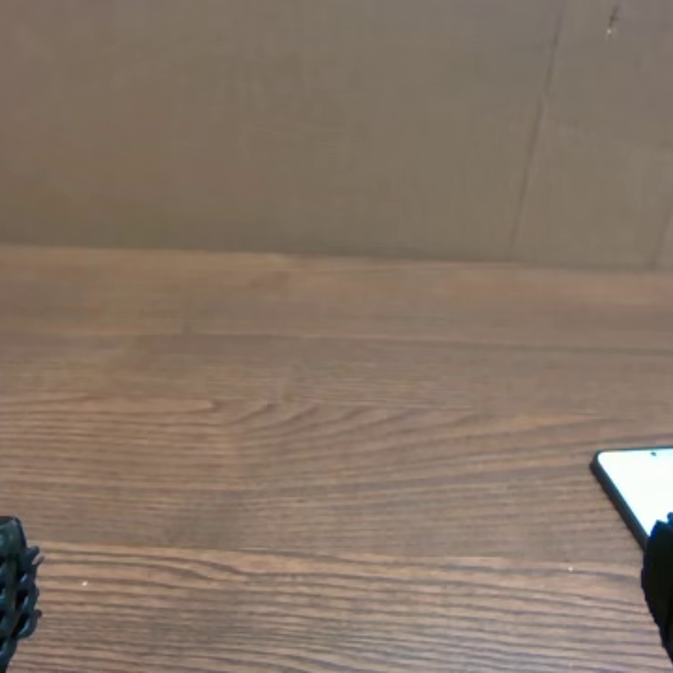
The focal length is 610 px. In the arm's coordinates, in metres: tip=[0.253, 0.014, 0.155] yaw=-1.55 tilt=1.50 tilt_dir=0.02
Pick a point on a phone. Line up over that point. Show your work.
Phone: pixel (657, 479)
Going straight down, the gripper lands: below the image
Offset right in the image ≈ 0.191 m
Offset up in the image ≈ 0.187 m
Image right, in the arm's axes = (cos(yaw), sin(yaw)) = (cos(-1.55), sin(-1.55)) = (0.021, -1.000)
Image up, in the arm's axes = (-sin(yaw), cos(yaw)) = (1.000, 0.021)
Move = offset right × image right + offset up × image up = 0.191 × (0.021, -1.000) + 0.187 × (1.000, 0.021) = (0.191, -0.187) m
New position = tip + move = (0.253, 0.014) + (0.191, -0.187) = (0.444, -0.173) m
Length of the move = √(0.191² + (-0.187)²) = 0.267 m
Lined up before the move (within 0.02 m)? 0.267 ≥ 0.02, so no
